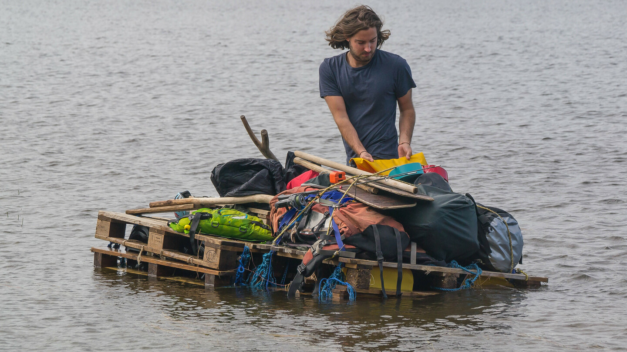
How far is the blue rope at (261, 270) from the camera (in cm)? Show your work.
Endpoints: (265, 253), (265, 289)
Real size ≈ 32.2 cm
Size in pixels = 289 − 253 = 36 px
Focal length ≈ 1470 px
Depth = focal length × real size ÷ size in pixels = 1470 × 32.2 ÷ 36 = 1314.8 cm
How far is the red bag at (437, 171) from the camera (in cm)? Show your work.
Endpoints: (422, 166), (447, 176)
Real size ≈ 24.7 cm
Size in pixels = √((447 − 422)² + (176 − 166)²) = 27 px
Depth = focal length × real size ÷ size in pixels = 1470 × 24.7 ÷ 27 = 1344.8 cm
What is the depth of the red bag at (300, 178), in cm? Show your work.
Endpoints: (286, 189), (316, 172)
Real size ≈ 32.4 cm
Size in pixels = √((316 − 286)² + (189 − 172)²) = 34 px
Depth = focal length × real size ÷ size in pixels = 1470 × 32.4 ÷ 34 = 1400.8 cm
